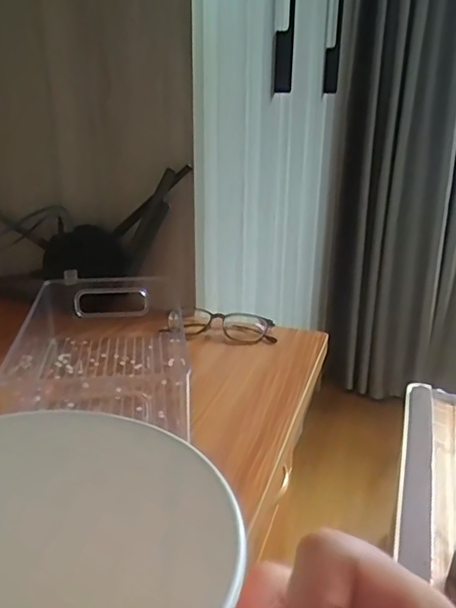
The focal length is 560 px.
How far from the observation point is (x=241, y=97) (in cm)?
82.3

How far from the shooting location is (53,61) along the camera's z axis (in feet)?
2.278

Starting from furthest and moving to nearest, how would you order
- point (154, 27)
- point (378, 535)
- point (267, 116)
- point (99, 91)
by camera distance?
point (378, 535), point (267, 116), point (99, 91), point (154, 27)

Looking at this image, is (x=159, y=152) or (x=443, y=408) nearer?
(x=159, y=152)

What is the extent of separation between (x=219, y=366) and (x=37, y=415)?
14.30 inches

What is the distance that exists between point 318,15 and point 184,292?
32.53 inches

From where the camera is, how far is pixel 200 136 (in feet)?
2.294

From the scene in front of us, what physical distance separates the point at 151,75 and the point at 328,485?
120.4cm

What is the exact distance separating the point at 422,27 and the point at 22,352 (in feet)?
4.746

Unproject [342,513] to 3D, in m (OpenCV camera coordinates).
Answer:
(0.301, 0.548, 1.452)

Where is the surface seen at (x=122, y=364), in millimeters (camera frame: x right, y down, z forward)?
(-114, 66, 600)

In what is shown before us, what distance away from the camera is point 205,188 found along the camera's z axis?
2.477 feet

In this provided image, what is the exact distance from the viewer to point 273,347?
663mm

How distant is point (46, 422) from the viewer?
26.3 centimetres

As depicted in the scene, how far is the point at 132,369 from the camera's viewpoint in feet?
1.935

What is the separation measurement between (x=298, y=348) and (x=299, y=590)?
0.495 metres

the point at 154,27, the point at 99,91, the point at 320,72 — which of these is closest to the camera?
the point at 154,27

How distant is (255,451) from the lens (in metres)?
0.469

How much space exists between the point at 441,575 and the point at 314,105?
963 millimetres

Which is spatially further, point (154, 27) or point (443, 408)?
point (443, 408)

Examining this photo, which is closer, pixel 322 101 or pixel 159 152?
pixel 159 152

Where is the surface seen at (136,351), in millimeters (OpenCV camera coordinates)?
(-102, 53, 627)

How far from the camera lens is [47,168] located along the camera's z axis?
0.766 m
